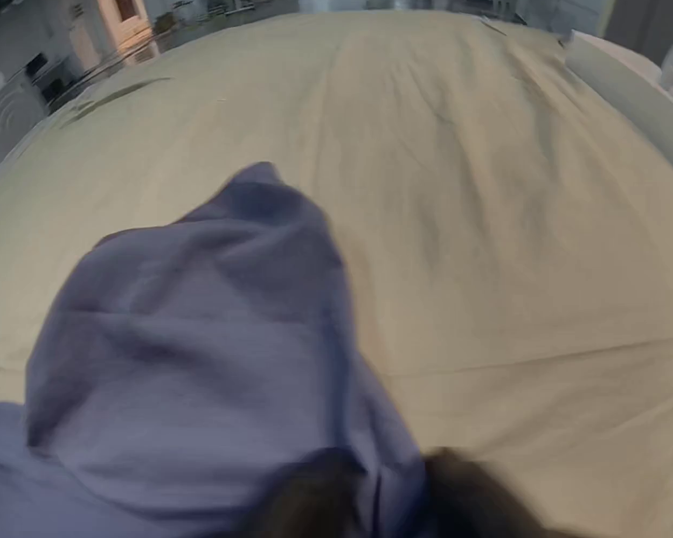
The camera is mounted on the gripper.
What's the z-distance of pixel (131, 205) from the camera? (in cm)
Pixel (131, 205) has a depth from the camera of 18.6 cm.

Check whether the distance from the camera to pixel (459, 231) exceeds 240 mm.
No.

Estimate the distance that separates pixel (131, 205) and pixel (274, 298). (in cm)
The distance from pixel (131, 205) to pixel (274, 298) is 14.6 cm.

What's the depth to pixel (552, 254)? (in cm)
From where the picture was taken, pixel (552, 254) is about 12.9 cm away.

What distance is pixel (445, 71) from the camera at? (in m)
In this image, the depth of pixel (445, 71) is roughly 0.258 m.

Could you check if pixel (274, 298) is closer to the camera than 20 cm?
Yes.

